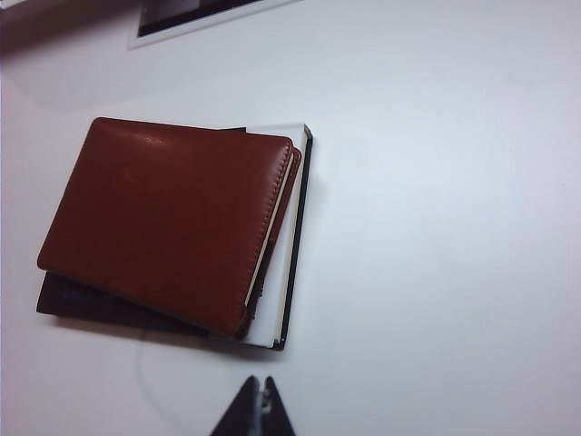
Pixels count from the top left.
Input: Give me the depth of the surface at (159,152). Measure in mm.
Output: about 349mm
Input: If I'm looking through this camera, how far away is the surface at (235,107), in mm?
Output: about 394mm
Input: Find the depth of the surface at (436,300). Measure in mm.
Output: about 273mm
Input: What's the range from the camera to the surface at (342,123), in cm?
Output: about 34.2cm
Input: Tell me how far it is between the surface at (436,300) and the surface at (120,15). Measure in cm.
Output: about 49.7cm
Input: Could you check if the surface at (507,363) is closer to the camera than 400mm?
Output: yes
